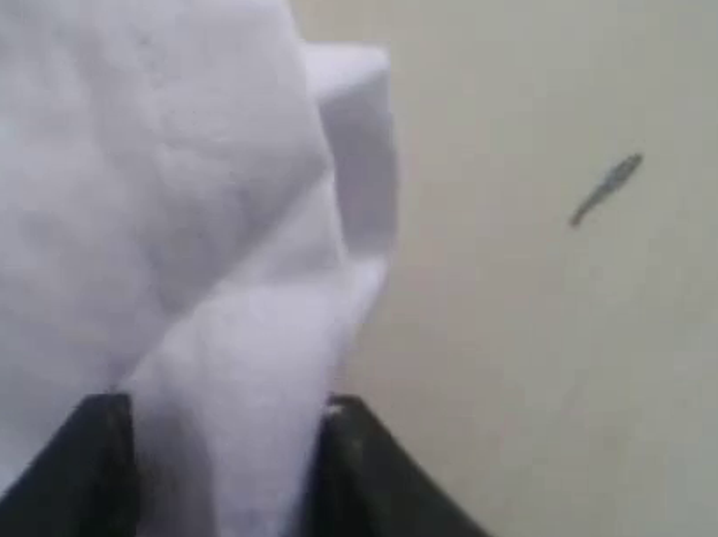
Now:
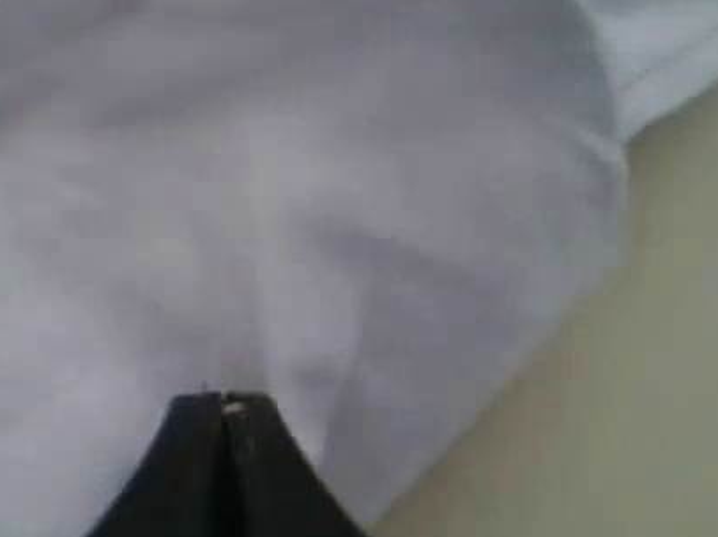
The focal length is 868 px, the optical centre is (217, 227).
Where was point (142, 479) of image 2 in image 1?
on the gripper
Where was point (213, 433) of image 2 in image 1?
on the gripper
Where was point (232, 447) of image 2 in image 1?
on the gripper
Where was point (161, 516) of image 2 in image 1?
on the gripper
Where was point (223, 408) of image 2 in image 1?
on the gripper
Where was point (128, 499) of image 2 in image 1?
on the gripper
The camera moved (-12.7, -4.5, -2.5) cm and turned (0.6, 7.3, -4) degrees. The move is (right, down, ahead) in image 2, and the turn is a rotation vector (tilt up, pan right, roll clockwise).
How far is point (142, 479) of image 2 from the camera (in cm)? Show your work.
Same point in image 1: it moves with the camera, so can't triangulate
Depth by eye ≈ 9.2 cm
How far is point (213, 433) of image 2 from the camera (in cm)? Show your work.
Same point in image 1: it moves with the camera, so can't triangulate
Depth by eye ≈ 10.2 cm
